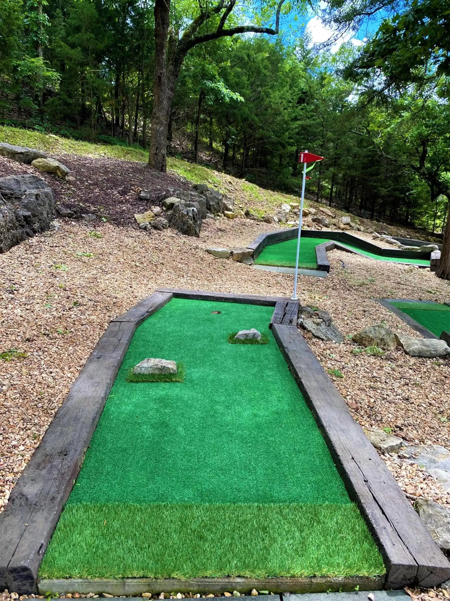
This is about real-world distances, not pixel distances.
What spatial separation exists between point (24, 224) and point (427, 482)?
537 cm

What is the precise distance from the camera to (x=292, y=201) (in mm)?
15297

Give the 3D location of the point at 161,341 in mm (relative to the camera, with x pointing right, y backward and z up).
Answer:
(-553, -3189, -358)

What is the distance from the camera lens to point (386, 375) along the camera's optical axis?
300 centimetres

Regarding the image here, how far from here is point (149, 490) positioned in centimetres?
161

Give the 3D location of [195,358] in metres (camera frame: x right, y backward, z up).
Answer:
(-0.23, -2.88, -0.46)

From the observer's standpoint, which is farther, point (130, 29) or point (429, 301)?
point (130, 29)

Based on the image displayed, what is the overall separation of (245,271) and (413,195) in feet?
55.1

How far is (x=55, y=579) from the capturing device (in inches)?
48.1

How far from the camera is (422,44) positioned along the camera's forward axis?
385 centimetres

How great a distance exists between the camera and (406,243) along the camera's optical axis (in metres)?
13.4

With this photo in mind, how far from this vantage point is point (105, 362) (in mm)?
2635

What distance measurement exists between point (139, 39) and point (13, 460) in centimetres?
1498

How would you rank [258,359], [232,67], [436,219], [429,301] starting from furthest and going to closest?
1. [436,219]
2. [232,67]
3. [429,301]
4. [258,359]

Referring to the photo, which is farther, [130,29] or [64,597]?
[130,29]

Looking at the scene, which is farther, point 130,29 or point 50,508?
point 130,29

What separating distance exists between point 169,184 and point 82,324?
22.1 ft

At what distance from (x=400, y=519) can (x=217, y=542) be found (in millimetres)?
750

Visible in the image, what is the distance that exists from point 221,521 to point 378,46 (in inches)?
218

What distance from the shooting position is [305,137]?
62.3 ft

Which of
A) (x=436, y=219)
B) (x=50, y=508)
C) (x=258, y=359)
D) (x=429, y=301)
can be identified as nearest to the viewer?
(x=50, y=508)

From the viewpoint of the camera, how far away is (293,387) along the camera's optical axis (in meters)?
2.55

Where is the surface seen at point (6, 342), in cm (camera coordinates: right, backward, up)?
(-167, -278, -32)
